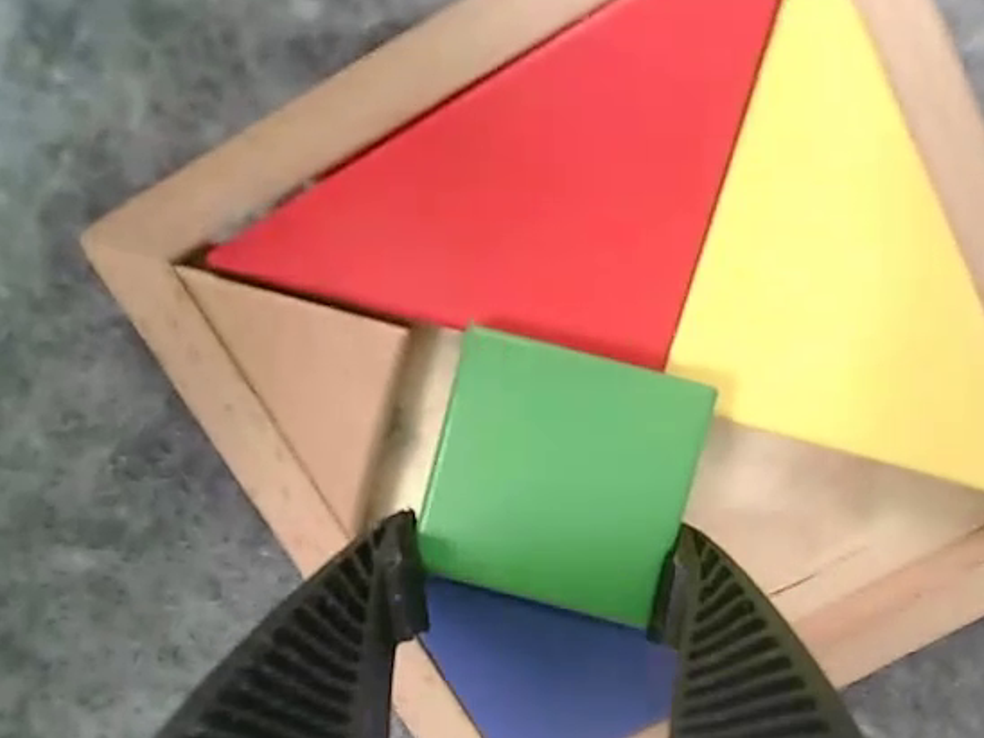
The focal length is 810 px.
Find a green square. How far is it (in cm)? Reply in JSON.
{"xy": [564, 471], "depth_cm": 11.6}
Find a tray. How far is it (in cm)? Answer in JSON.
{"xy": [315, 157], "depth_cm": 11.9}
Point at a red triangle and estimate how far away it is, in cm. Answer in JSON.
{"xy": [532, 189], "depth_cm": 11.8}
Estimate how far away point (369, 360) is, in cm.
12.1
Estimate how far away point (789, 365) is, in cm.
12.4
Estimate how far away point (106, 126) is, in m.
0.120
